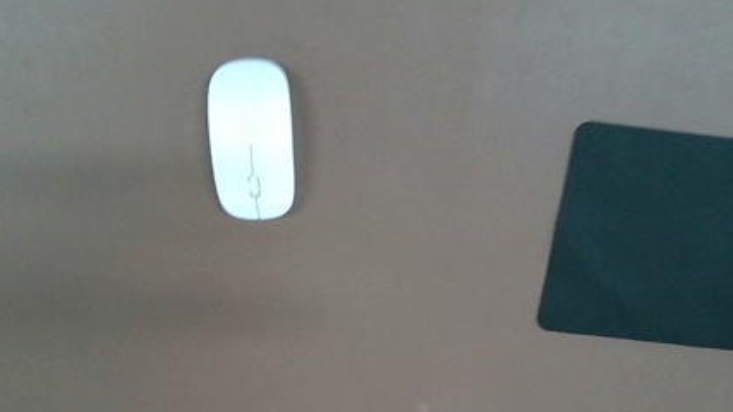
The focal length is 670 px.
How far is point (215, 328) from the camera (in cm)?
52.9
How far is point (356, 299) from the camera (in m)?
0.520
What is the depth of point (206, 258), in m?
0.511
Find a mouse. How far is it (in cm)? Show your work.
Pixel: (249, 88)
Edges: (247, 57), (254, 220)
Span in pixels = √((254 - 247)² + (220 - 57)²) = 163 px
Real span ≈ 11.5 cm
Depth = focal length · real span / span in pixels = 670 · 11.5 / 163 = 47.3 cm
